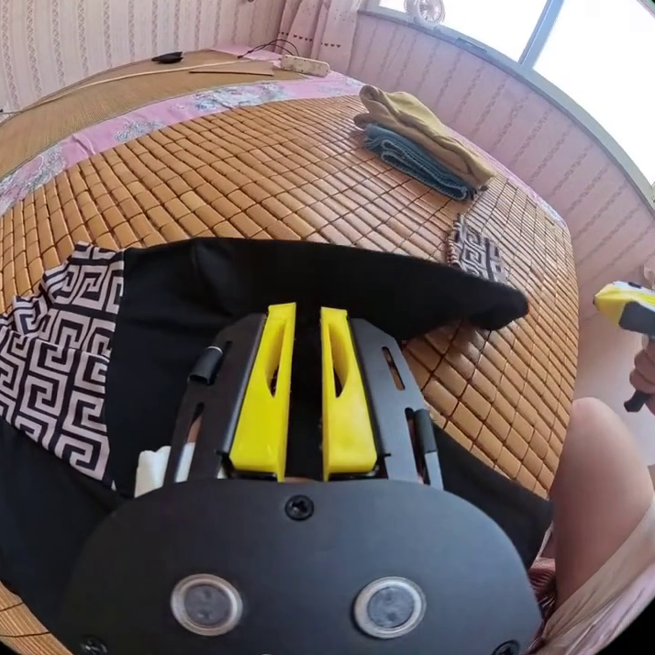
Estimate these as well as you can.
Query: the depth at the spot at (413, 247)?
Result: It's roughly 0.319 m from the lens.
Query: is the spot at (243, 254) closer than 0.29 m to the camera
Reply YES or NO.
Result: YES.
